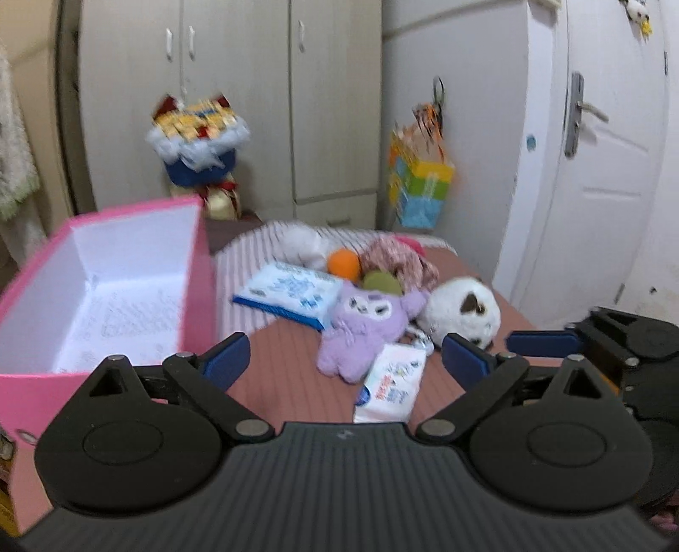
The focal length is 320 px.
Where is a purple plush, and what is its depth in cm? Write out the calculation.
Pixel: (368, 319)
Edges: (332, 313), (395, 341)
Apparent size = √((395 - 332)² + (341 - 313)²) = 69 px
Physical size ≈ 6.7 cm
Distance from the camera = focal length × physical size / apparent size = 320 × 6.7 / 69 = 31.1 cm
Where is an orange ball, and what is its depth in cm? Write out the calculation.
Pixel: (343, 263)
Edges: (328, 258), (360, 269)
Apparent size = √((360 - 328)² + (269 - 258)²) = 34 px
Physical size ≈ 4.0 cm
Distance from the camera = focal length × physical size / apparent size = 320 × 4.0 / 34 = 37.6 cm
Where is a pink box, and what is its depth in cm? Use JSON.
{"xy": [123, 280], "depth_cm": 36.6}
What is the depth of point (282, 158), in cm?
101.7
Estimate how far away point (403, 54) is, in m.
0.91
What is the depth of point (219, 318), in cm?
32.8
